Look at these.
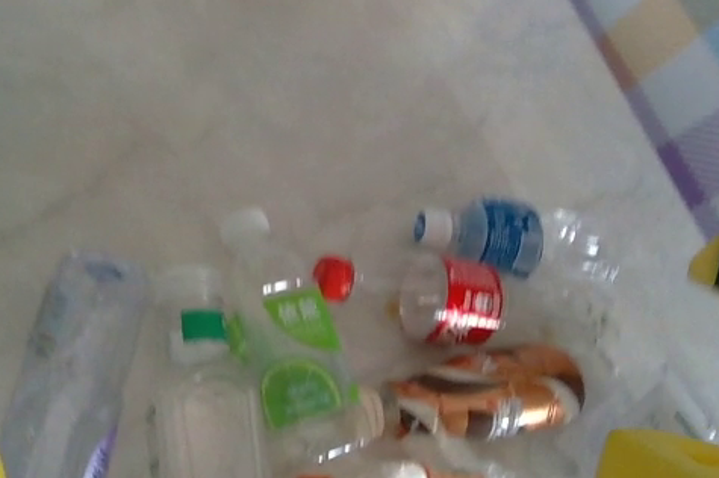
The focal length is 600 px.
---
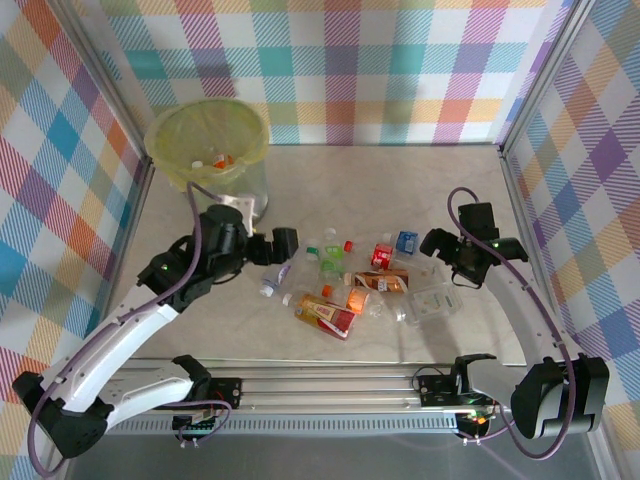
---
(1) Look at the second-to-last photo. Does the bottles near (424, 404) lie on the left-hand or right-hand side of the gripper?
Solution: right
